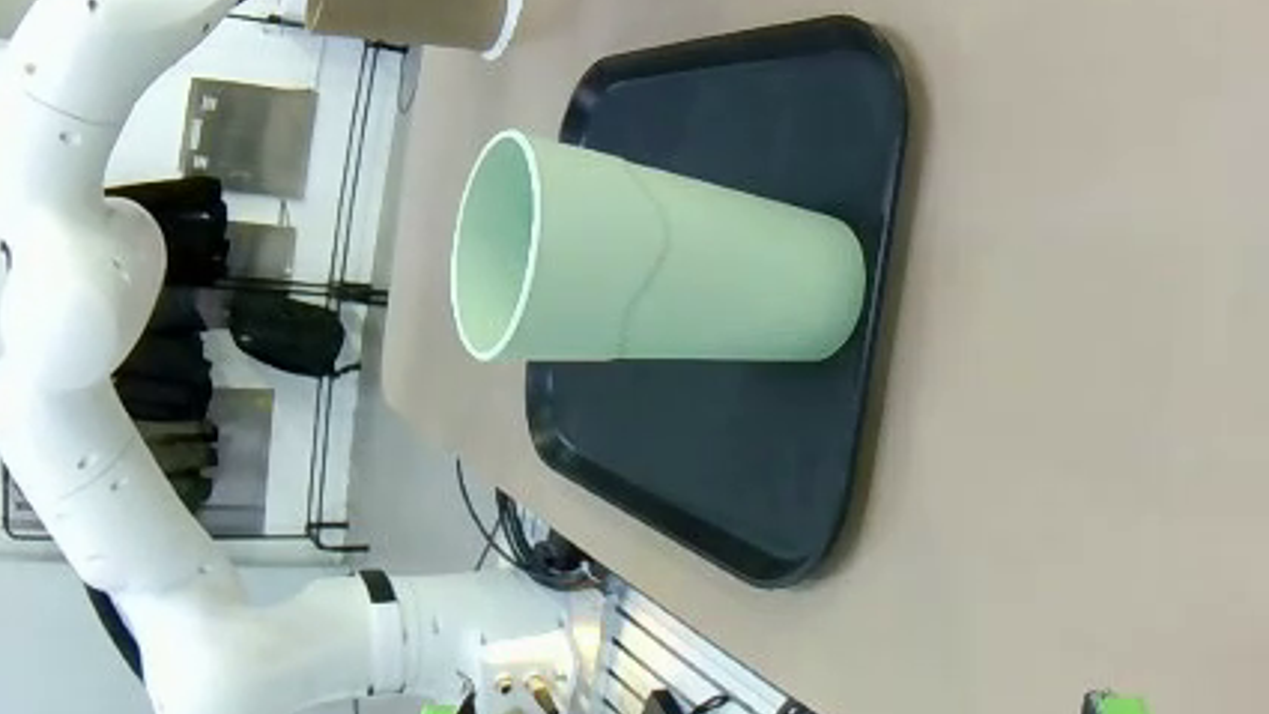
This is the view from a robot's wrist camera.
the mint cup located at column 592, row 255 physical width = 2.8 in
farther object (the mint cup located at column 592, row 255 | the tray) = the tray
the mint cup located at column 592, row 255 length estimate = 6.7 in
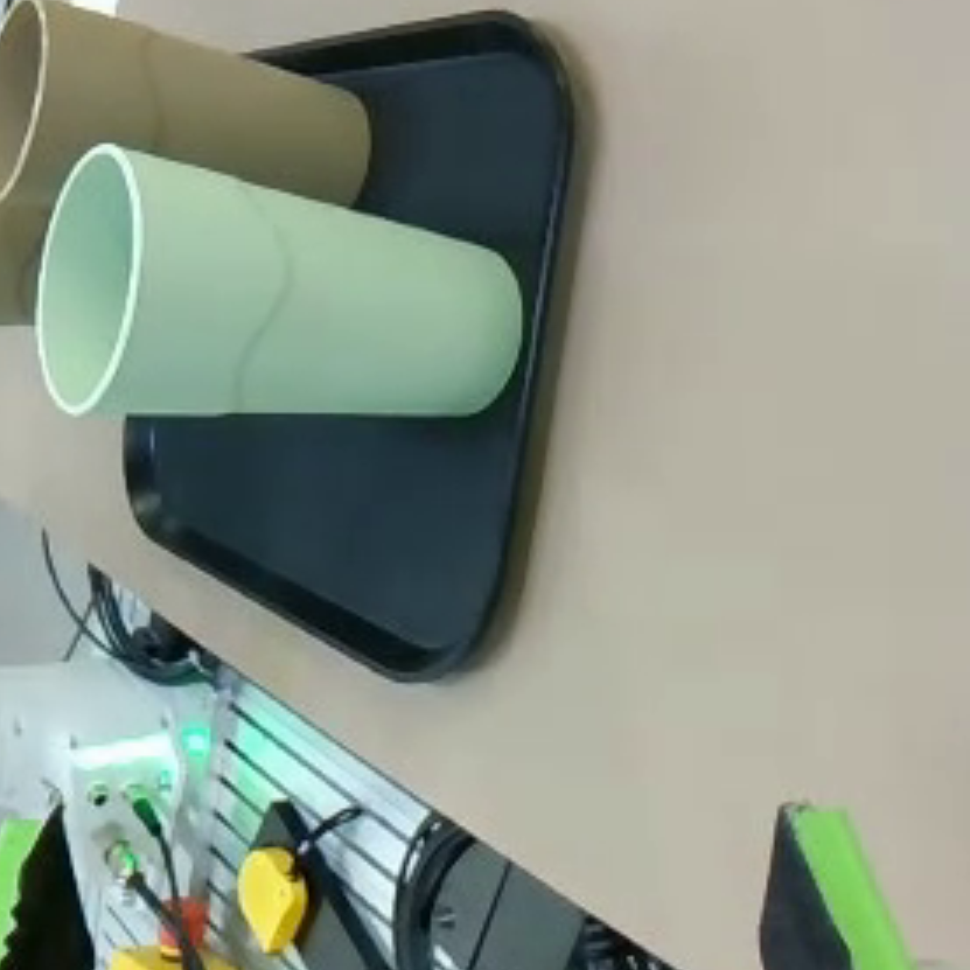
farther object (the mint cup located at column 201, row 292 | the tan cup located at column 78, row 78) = the tan cup
